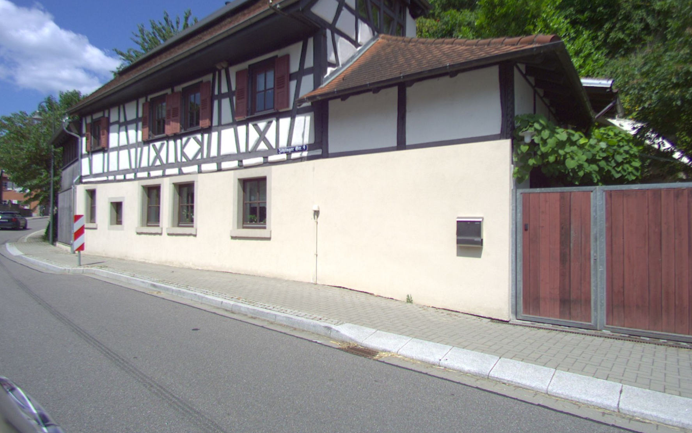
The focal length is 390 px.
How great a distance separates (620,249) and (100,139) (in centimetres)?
1524

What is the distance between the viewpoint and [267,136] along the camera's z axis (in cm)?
891

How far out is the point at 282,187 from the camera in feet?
27.6

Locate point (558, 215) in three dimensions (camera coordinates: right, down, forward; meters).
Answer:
(3.00, -0.01, 5.55)

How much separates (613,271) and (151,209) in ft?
38.8

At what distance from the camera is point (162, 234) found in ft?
36.0

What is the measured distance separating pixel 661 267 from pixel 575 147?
1.82 m

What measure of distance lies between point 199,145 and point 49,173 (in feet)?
53.4

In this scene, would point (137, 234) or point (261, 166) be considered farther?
point (137, 234)

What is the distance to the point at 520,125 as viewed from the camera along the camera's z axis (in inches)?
237

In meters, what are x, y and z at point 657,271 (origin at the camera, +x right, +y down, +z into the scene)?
(3.89, 0.67, 4.92)

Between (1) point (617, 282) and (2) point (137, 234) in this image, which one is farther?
(2) point (137, 234)

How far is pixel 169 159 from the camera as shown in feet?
36.8

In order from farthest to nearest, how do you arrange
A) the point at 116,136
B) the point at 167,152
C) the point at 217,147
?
1. the point at 116,136
2. the point at 167,152
3. the point at 217,147

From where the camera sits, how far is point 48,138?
20.1 metres

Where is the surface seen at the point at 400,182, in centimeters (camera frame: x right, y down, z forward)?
(95, -57, 677)

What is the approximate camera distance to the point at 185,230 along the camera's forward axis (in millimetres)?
10330

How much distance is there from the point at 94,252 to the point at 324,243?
33.4 ft

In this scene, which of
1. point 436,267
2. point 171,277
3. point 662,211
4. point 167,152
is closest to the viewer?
point 662,211

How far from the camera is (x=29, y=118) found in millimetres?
19379

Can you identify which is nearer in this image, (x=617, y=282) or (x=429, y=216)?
(x=617, y=282)

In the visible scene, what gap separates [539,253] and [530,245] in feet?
0.56

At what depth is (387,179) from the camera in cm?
693
